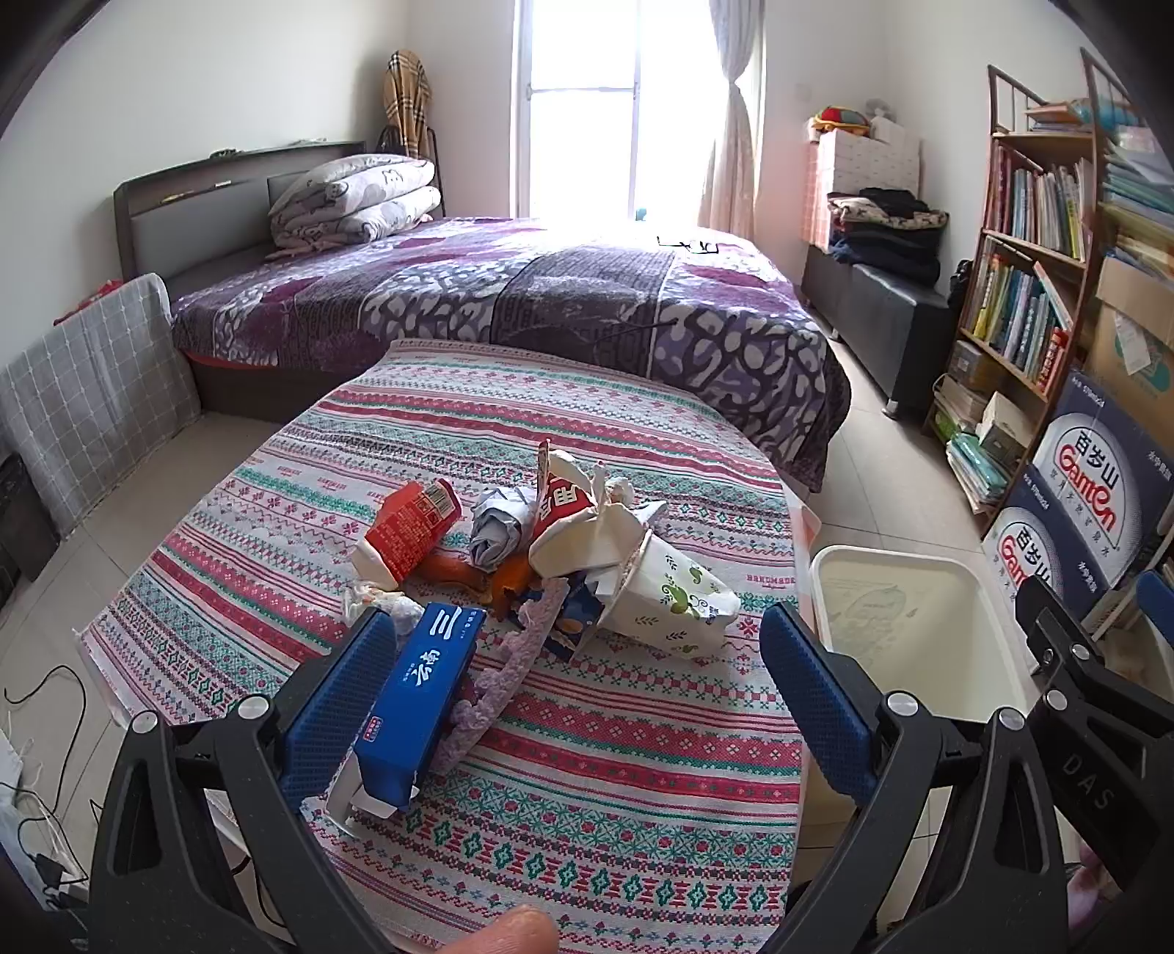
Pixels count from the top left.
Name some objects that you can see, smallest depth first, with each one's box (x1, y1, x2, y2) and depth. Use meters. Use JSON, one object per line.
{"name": "blue cardboard box", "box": [354, 602, 486, 810], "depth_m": 0.177}
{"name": "white paper cup", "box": [598, 531, 740, 658], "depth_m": 0.267}
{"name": "crumpled grey paper", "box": [470, 487, 537, 572], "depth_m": 0.318}
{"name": "red white food carton", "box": [351, 478, 462, 590], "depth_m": 0.324}
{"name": "white plastic bin", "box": [812, 546, 1028, 723], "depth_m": 0.383}
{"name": "purple patterned bed", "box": [174, 219, 850, 491], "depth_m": 0.632}
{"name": "black leather bench", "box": [801, 246, 956, 417], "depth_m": 1.028}
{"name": "folded quilt", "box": [271, 159, 434, 230], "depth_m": 1.309}
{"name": "folded quilt", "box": [828, 196, 949, 230], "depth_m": 1.326}
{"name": "folded quilt", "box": [274, 186, 440, 251], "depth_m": 1.496}

